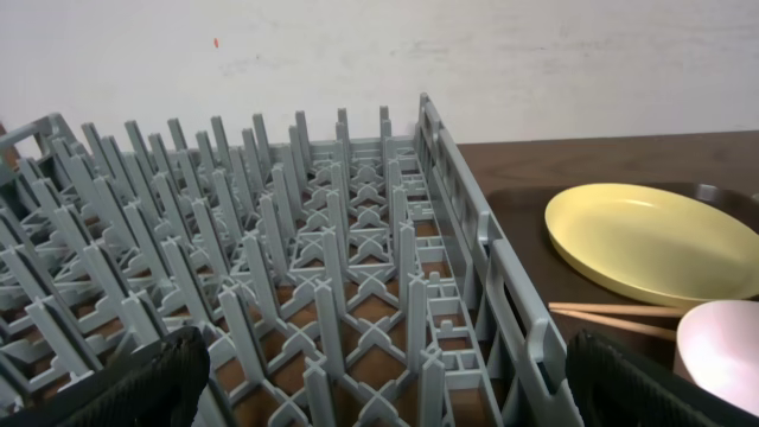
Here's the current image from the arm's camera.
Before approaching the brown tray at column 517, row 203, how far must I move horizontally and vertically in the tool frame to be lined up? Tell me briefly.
Move 6.1 in to the right and 4.4 in down.
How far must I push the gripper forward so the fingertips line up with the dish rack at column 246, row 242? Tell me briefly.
About 6.2 in along the axis.
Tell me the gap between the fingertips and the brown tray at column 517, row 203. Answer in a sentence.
The fingertips are 15.2 in from the brown tray at column 517, row 203.
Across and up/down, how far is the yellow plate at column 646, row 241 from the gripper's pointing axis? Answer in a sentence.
It's 10.3 in to the right and 4.7 in down in the gripper's frame.
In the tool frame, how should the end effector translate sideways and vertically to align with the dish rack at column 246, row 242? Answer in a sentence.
The gripper should go 3.7 in to the left and 2.4 in down.
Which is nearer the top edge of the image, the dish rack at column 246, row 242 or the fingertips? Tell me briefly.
The dish rack at column 246, row 242 is nearer the top of the image than the fingertips.
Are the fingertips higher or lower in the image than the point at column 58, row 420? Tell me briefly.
In the image, the fingertips appear higher than the point at column 58, row 420.
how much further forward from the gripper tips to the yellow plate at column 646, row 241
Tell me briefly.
That'd be 10.2 in.
